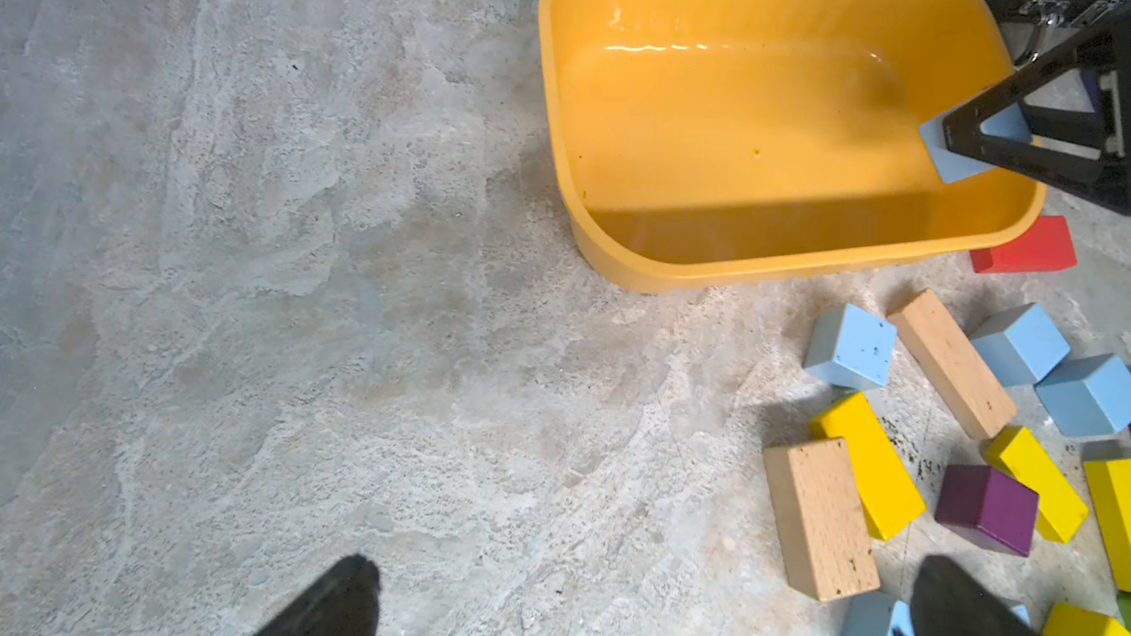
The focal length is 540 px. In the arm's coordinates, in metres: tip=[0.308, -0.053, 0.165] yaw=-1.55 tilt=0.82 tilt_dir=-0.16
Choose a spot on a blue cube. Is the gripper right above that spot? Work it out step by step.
Blue cube: pixel (1018, 341)
Spot straight below the gripper: (577, 508)
Offset right in the picture ≈ 0.223 m
Offset up in the picture ≈ 0.072 m
Picture right, in the arm's axes = (cos(yaw), sin(yaw)) = (cos(-1.55), sin(-1.55)) = (0.021, -1.000)
Picture up, in the arm's axes = (-sin(yaw), cos(yaw)) = (1.000, 0.021)
Move = offset right · picture right + offset up · picture up = 0.223 · (0.021, -1.000) + 0.072 · (1.000, 0.021) = (0.077, -0.221) m
Goal = tip + move = (0.308, -0.053) + (0.077, -0.221) = (0.385, -0.274) m
Distance to move = √(0.077² + (-0.221)²) = 0.234 m
Lined up (within 0.02 m)? 0.234 ≥ 0.02, so no
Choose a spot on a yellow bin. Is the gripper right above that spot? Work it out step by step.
Yellow bin: pixel (751, 67)
Spot straight below the gripper: (577, 508)
Offset right in the picture ≈ 0.096 m
Offset up in the picture ≈ 0.229 m
Picture right, in the arm's axes = (cos(yaw), sin(yaw)) = (cos(-1.55), sin(-1.55)) = (0.021, -1.000)
Picture up, in the arm's axes = (-sin(yaw), cos(yaw)) = (1.000, 0.021)
Move = offset right · picture right + offset up · picture up = 0.096 · (0.021, -1.000) + 0.229 · (1.000, 0.021) = (0.231, -0.091) m
Goal = tip + move = (0.308, -0.053) + (0.231, -0.091) = (0.539, -0.144) m
Distance to move = √(0.231² + (-0.091)²) = 0.248 m
Lined up (within 0.02 m)? 0.248 ≥ 0.02, so no
